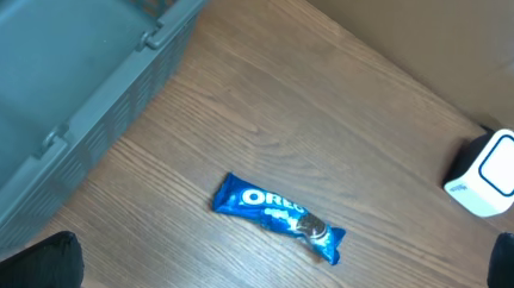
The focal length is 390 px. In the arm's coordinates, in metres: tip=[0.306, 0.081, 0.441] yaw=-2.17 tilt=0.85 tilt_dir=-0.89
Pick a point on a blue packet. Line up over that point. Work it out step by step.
Blue packet: pixel (243, 200)
Spot straight below the gripper: (168, 255)
Offset right in the picture ≈ 0.087 m
Offset up in the picture ≈ 0.071 m
Picture right, in the arm's axes = (cos(yaw), sin(yaw)) = (cos(-2.17), sin(-2.17)) = (-0.564, -0.826)
Picture up, in the arm's axes = (-sin(yaw), cos(yaw)) = (0.826, -0.564)
Move = offset right · picture right + offset up · picture up = 0.087 · (-0.564, -0.826) + 0.071 · (0.826, -0.564) = (0.010, -0.112) m
Goal = tip + move = (0.306, 0.081) + (0.010, -0.112) = (0.316, -0.031) m
Distance to move = √(0.010² + (-0.112)²) = 0.112 m
Lined up to begin with (within 0.02 m)? 0.112 ≥ 0.02, so no
